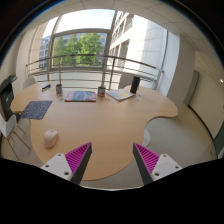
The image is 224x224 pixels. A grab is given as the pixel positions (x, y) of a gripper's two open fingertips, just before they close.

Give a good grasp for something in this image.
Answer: [[43, 141], [56, 142]]

